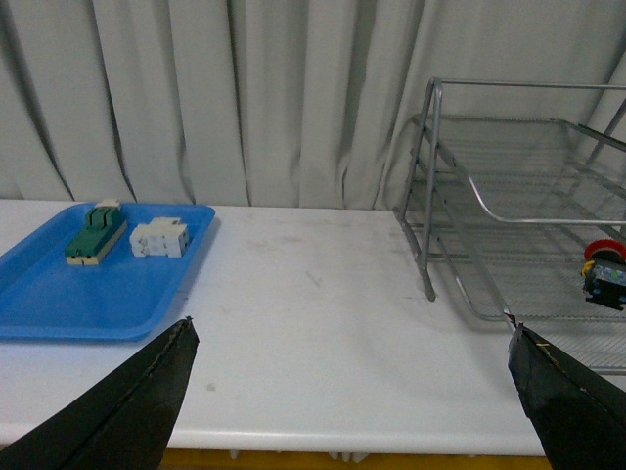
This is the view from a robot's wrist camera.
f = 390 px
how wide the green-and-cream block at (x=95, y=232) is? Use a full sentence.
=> The real width of the green-and-cream block at (x=95, y=232) is roughly 5.2cm.
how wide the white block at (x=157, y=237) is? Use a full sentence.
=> The real width of the white block at (x=157, y=237) is roughly 8.1cm.
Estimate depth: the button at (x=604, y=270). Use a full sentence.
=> The z-distance from the camera to the button at (x=604, y=270) is 36.5cm.
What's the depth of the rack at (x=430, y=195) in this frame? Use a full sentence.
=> Measured from the camera, the rack at (x=430, y=195) is 51.4cm away.
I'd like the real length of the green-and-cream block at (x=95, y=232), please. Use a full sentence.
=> Physically, the green-and-cream block at (x=95, y=232) is about 11.8cm in length.
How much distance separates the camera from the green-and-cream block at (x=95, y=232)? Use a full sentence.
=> From the look of it, the green-and-cream block at (x=95, y=232) is 58.2cm from the camera.
